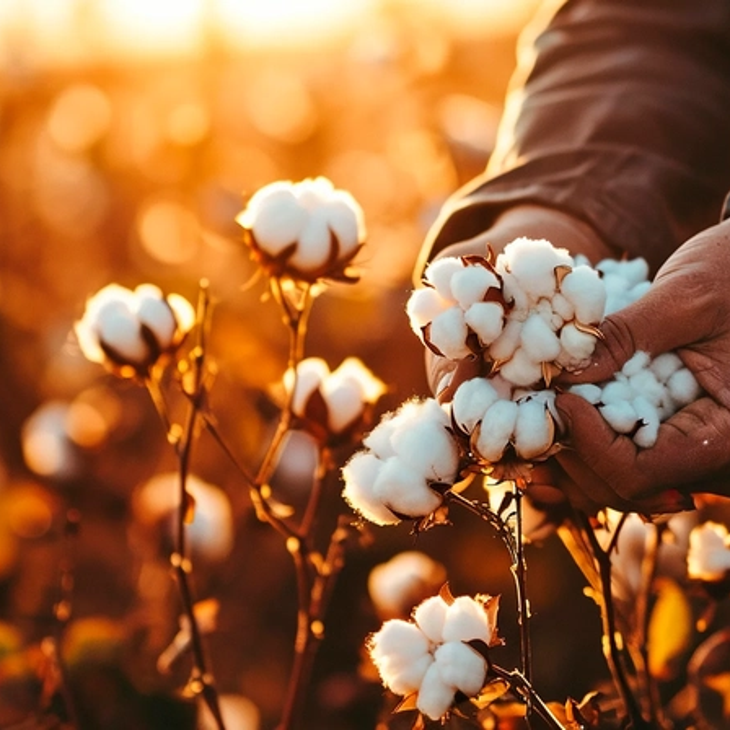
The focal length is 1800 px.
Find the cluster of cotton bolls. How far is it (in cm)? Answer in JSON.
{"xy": [512, 310], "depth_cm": 65.4}
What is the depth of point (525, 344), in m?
0.655
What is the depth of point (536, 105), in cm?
93.3
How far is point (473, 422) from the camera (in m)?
0.649
